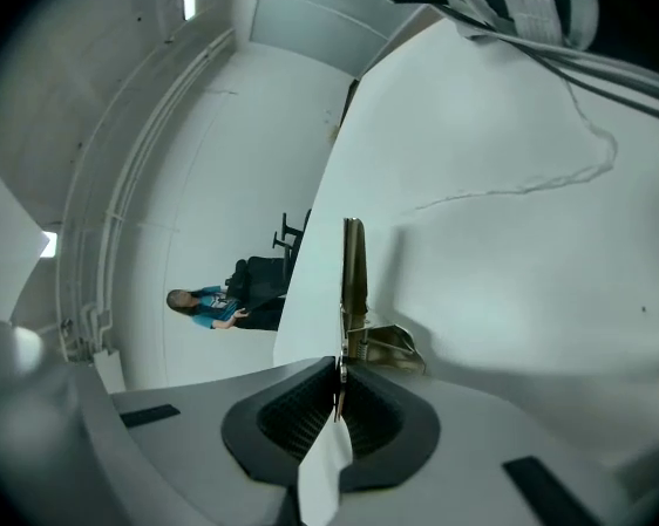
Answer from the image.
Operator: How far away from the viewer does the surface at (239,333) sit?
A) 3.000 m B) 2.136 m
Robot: B
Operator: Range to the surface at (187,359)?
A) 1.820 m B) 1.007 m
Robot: A
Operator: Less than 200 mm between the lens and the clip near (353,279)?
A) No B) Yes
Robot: B
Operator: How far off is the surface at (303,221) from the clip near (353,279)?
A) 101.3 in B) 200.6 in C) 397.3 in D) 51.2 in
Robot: A
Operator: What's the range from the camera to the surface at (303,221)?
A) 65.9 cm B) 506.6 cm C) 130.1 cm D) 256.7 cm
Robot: D
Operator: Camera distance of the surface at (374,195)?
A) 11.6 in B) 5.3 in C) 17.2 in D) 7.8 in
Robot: D
